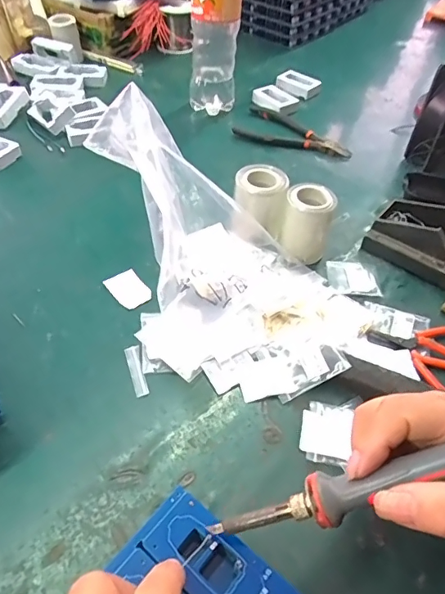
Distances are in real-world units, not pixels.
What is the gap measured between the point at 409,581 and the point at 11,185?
1.693ft

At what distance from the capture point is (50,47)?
0.70 m

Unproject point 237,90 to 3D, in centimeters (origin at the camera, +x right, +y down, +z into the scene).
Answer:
(2.2, -30.7, 68.8)

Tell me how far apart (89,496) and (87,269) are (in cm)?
21.2

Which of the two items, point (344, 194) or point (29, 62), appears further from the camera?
point (29, 62)

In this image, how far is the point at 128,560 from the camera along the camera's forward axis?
26.4 cm

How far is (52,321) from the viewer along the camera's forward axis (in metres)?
0.40

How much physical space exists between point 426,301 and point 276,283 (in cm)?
14.9

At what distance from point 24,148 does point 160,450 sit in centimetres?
42.7

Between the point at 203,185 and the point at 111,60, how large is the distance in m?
0.43

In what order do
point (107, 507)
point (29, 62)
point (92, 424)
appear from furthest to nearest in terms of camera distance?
point (29, 62) → point (92, 424) → point (107, 507)

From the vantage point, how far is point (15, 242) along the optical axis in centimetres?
45.9

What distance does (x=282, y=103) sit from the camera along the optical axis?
66.4 centimetres

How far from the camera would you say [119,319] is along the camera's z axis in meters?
0.40

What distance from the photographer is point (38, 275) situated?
16.98 inches

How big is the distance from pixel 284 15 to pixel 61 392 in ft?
2.52

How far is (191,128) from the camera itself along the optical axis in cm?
66.5

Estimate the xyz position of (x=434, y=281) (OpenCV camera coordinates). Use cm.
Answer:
(20.9, -1.5, 45.5)

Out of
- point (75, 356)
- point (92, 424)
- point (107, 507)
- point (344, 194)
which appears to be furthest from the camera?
point (344, 194)

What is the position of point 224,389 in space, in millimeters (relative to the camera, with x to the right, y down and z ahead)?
(2, 72, 361)

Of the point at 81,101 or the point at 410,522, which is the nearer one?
the point at 410,522

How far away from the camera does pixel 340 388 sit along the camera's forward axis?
36.6 cm

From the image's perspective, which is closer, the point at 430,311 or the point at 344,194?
the point at 430,311
